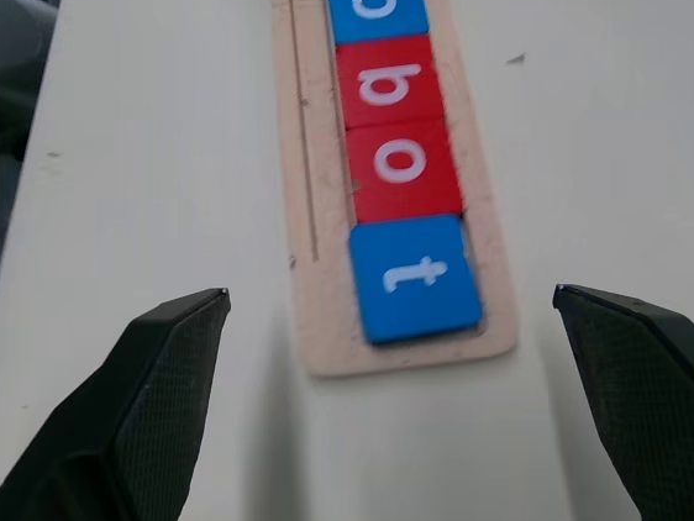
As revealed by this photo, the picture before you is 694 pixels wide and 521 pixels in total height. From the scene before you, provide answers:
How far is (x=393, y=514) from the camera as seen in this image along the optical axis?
0.405 feet

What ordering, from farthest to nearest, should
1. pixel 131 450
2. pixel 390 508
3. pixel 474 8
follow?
pixel 474 8 → pixel 390 508 → pixel 131 450

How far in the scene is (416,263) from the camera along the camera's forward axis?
0.132 m

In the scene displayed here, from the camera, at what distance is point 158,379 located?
0.223 ft

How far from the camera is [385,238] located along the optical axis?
135 mm

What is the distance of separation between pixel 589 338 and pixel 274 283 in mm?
85

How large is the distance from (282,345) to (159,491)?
7.1cm

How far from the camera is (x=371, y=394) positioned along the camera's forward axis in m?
0.131

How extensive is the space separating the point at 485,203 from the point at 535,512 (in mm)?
84

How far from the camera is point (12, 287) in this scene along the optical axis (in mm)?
153

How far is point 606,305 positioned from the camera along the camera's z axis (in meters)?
0.085

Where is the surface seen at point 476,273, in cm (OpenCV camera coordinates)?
(3.6, 0.4, 13.6)

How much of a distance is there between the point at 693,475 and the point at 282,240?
0.364ft

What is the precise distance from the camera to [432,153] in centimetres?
14.4

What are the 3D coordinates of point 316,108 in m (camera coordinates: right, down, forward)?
(-0.010, -0.049, 0.156)

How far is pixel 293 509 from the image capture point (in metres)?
0.126

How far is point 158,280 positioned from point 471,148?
4.09 inches

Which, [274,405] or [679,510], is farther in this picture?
[274,405]

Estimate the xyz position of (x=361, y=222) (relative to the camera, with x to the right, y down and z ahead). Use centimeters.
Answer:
(0.4, -1.1, 13.8)

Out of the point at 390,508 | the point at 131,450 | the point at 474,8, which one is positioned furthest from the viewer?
the point at 474,8

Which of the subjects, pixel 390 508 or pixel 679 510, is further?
pixel 390 508

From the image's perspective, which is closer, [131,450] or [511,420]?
[131,450]
